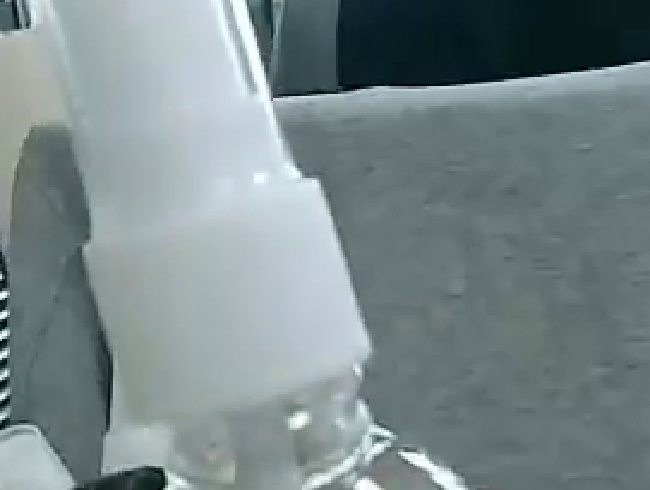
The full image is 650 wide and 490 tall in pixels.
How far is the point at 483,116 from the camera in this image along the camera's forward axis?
484 millimetres

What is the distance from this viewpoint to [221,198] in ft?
0.335

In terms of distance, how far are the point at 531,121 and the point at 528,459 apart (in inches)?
6.34

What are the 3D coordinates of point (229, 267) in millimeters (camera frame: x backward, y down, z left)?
(-102, 2, 9)

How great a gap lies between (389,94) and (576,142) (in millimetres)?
88

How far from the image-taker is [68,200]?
593 millimetres

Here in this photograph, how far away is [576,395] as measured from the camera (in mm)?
500

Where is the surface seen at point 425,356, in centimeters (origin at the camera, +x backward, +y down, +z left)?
(-51.6, 5.4, -4.8)

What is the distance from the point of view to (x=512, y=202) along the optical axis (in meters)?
0.488

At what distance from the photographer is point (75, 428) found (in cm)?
61.4

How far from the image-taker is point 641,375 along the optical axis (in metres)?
0.491

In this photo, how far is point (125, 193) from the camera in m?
0.103

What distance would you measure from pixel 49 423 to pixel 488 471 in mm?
256

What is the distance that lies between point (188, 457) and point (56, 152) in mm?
504

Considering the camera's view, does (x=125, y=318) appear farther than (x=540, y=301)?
No

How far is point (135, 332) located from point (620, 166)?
40.0 cm

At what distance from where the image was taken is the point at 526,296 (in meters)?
0.496

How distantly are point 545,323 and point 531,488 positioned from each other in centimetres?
8.5

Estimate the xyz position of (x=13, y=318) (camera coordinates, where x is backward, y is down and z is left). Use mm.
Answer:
(-618, 42, 178)
